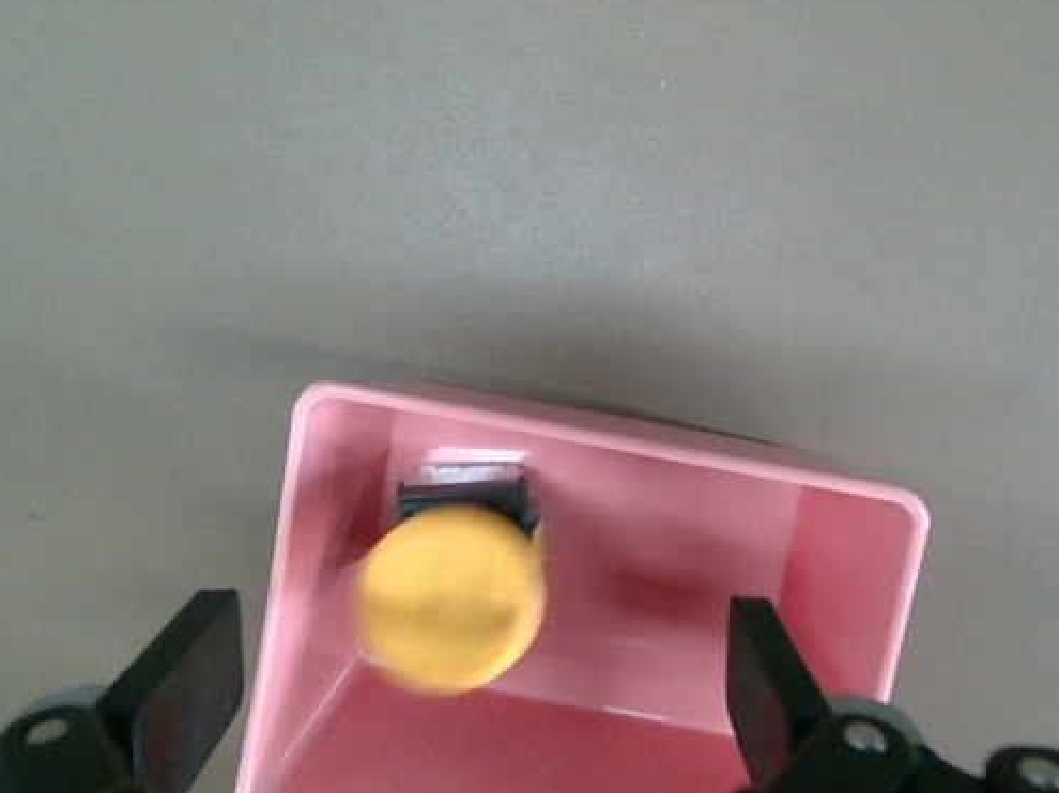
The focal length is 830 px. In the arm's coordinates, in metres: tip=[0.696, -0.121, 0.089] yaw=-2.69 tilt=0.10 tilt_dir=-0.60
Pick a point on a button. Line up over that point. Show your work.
Button: at (452, 597)
Going straight down, the gripper lands at: (500, 588)
Gap right in the image ≈ -0.011 m
Gap up in the image ≈ -0.001 m
Image right, in the arm's axes = (cos(yaw), sin(yaw)) = (cos(-2.69), sin(-2.69)) = (-0.900, -0.436)
Image up, in the arm's axes = (-sin(yaw), cos(yaw)) = (0.436, -0.900)
Move = gap right * image right + gap up * image up = -0.011 * (-0.900, -0.436) + (-0.001) * (0.436, -0.900) = (0.009, 0.006) m
Target = tip + move = (0.696, -0.121) + (0.009, 0.006) = (0.705, -0.115) m
Length of the move = sqrt(0.009^2 + 0.006^2) = 0.011 m
Lined up to begin with (within 0.02 m)? 0.011 < 0.02, so yes
